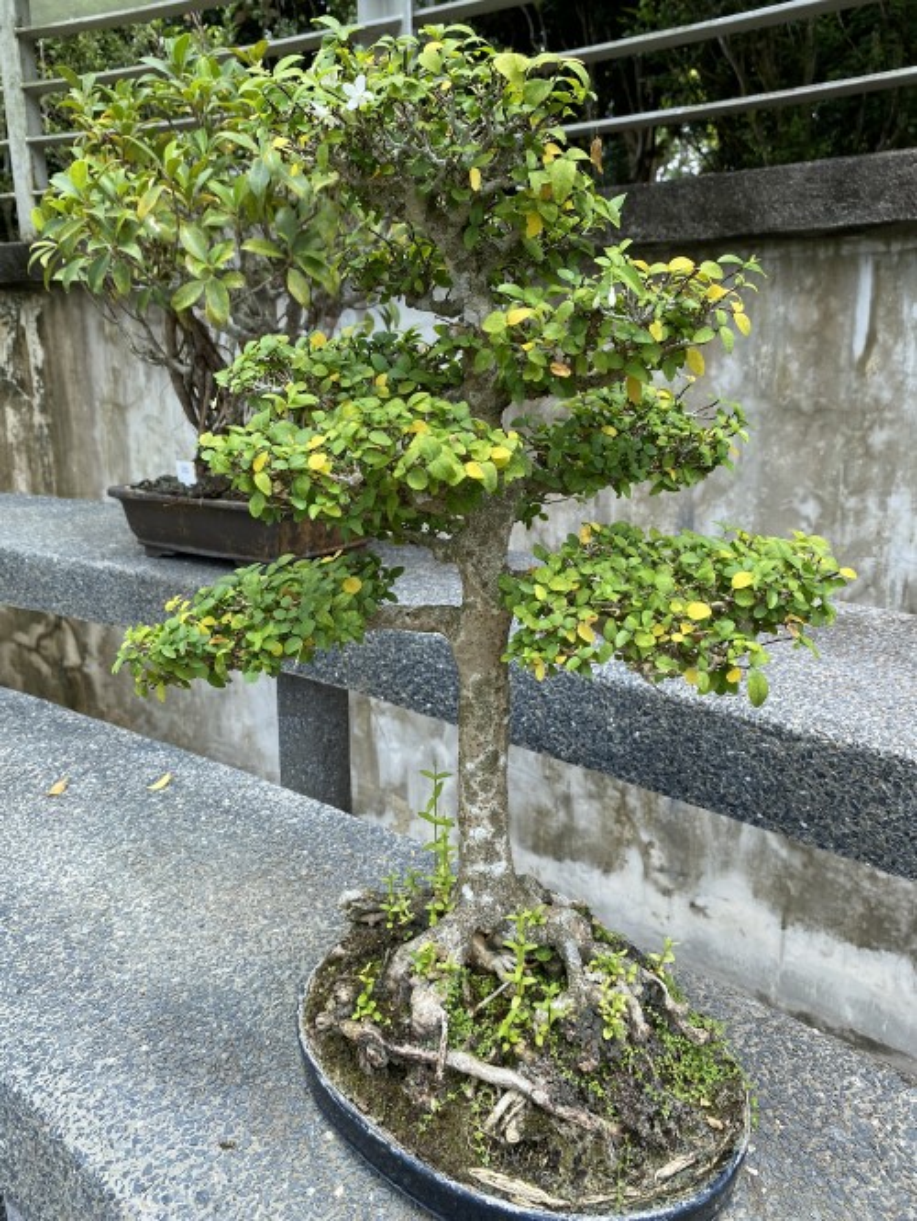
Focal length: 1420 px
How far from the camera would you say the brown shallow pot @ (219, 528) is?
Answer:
2.1 meters
